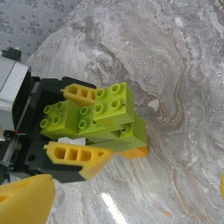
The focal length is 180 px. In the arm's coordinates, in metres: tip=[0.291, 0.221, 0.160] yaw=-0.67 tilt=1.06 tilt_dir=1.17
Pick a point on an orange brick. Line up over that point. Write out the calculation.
Orange brick: at (135, 152)
Spot straight below the gripper: (193, 204)
Offset right in the picture ≈ -0.061 m
Offset up in the picture ≈ 0.064 m
Picture right, in the arm's axes = (cos(yaw), sin(yaw)) = (cos(-0.67), sin(-0.67)) = (0.784, -0.621)
Picture up, in the arm's axes = (-sin(yaw), cos(yaw)) = (0.621, 0.784)
Move = offset right · picture right + offset up · picture up = -0.061 · (0.784, -0.621) + 0.064 · (0.621, 0.784) = (-0.008, 0.088) m
New position = tip + move = (0.291, 0.221) + (-0.008, 0.088) = (0.283, 0.309) m
Distance to move = √((-0.008)² + 0.088²) = 0.088 m
Lined up before the move (within 0.02 m)? 0.088 ≥ 0.02, so no
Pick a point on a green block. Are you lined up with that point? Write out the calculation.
Green block: at (107, 117)
Spot straight below the gripper: (193, 204)
Offset right in the picture ≈ -0.037 m
Offset up in the picture ≈ 0.059 m
Picture right, in the arm's axes = (cos(yaw), sin(yaw)) = (cos(-0.67), sin(-0.67)) = (0.784, -0.621)
Picture up, in the arm's axes = (-sin(yaw), cos(yaw)) = (0.621, 0.784)
Move = offset right · picture right + offset up · picture up = -0.037 · (0.784, -0.621) + 0.059 · (0.621, 0.784) = (0.008, 0.069) m
New position = tip + move = (0.291, 0.221) + (0.008, 0.069) = (0.299, 0.290) m
Distance to move = √(0.008² + 0.069²) = 0.069 m
Lined up (within 0.02 m)? 0.069 ≥ 0.02, so no
